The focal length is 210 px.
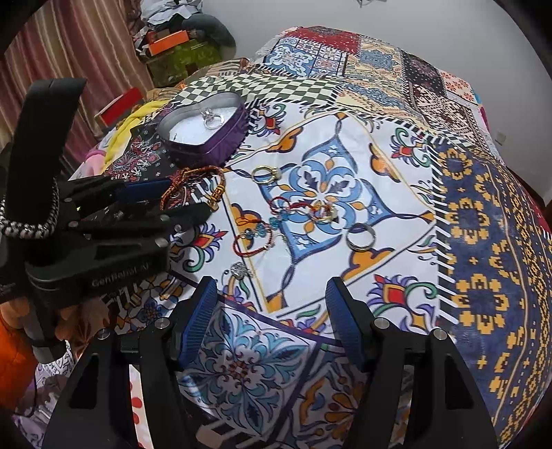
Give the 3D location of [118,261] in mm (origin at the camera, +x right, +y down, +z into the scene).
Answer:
(-74, 16, 85)

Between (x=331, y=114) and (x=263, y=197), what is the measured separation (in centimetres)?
11.2

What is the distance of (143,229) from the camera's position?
0.109m

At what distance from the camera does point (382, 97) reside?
0.237 meters

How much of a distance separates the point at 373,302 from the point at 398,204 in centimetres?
8.5

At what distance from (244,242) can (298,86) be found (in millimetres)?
209

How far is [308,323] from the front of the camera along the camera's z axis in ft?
0.372

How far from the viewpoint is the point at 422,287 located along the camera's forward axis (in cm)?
9.6

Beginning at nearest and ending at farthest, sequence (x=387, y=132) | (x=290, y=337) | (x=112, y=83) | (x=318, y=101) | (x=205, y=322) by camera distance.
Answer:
(x=205, y=322) < (x=290, y=337) < (x=387, y=132) < (x=318, y=101) < (x=112, y=83)

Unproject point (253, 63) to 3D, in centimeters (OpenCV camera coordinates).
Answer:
(-4.3, -44.9, 45.6)

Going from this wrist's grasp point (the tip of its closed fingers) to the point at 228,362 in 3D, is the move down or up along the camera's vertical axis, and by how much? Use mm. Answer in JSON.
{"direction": "down", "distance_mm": 39}

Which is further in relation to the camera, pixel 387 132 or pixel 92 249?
pixel 387 132

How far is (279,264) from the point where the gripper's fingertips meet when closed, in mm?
18

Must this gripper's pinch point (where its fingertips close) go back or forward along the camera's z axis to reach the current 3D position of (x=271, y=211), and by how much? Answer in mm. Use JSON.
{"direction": "forward", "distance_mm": 34}

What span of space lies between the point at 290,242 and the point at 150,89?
190.5 centimetres

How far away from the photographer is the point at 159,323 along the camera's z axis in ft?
0.228

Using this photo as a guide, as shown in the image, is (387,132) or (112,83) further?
(112,83)

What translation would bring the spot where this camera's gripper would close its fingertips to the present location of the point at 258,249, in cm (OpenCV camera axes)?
(-0.8, -2.2, 1.8)

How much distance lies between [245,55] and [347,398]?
6.244 feet

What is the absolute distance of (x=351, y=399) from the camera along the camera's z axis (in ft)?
0.233

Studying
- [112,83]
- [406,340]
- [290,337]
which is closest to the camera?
[406,340]

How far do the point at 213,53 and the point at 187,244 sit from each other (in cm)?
178.8

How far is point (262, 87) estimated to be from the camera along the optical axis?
0.780 feet

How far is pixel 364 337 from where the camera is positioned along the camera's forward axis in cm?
6.8

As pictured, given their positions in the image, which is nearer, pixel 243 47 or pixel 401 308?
pixel 401 308

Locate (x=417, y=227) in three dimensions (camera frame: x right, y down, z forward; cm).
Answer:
(10.9, -0.1, 12.9)

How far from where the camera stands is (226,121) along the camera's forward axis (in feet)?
0.585
